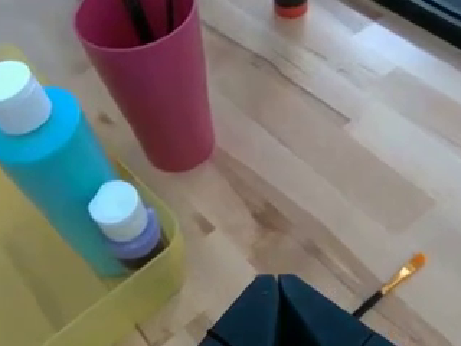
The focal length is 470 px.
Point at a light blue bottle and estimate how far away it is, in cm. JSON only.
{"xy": [39, 140], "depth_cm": 21.9}
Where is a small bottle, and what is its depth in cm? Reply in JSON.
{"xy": [126, 221], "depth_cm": 24.1}
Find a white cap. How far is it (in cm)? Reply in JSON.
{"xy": [10, 94], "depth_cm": 20.3}
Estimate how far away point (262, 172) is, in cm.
36.6
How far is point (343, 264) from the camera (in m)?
0.32
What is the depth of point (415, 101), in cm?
38.5
